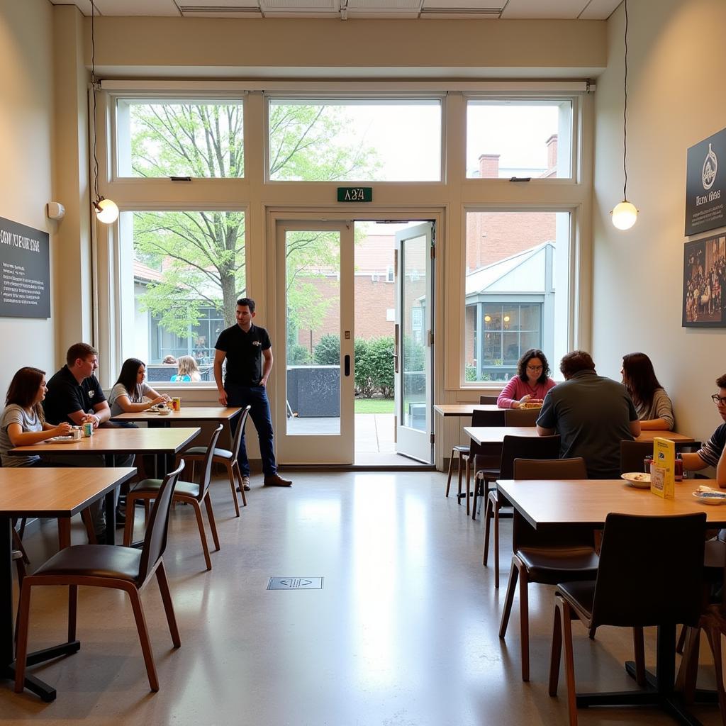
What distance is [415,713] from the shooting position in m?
2.37

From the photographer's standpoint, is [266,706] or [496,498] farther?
[496,498]

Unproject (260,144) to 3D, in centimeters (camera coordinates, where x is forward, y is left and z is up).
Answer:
(634, 104, 221)

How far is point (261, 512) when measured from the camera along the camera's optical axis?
5000 mm

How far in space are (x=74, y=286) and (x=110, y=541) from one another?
10.1 feet

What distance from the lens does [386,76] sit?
6328mm

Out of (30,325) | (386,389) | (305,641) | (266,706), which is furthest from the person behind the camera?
(386,389)

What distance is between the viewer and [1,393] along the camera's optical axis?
15.7ft

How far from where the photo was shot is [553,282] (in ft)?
22.0

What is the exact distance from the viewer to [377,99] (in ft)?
21.4

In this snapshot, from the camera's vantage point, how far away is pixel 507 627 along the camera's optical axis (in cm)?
307

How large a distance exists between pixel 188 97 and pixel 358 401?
9092 millimetres

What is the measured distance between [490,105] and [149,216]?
375 cm

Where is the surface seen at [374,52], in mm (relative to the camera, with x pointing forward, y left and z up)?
(6062, -113, 3015)

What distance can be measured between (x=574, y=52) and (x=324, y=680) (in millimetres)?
5993

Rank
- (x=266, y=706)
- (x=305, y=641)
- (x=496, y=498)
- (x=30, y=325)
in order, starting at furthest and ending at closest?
(x=30, y=325) > (x=496, y=498) > (x=305, y=641) > (x=266, y=706)

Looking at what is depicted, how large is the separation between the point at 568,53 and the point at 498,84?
70 centimetres

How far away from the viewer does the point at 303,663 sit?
8.98ft

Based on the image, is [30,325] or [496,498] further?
[30,325]

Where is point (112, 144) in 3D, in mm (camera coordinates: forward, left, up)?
(6375, 2556, 2223)

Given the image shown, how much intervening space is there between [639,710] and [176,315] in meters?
5.47

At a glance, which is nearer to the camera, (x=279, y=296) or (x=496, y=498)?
(x=496, y=498)

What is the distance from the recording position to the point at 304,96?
6.43 metres
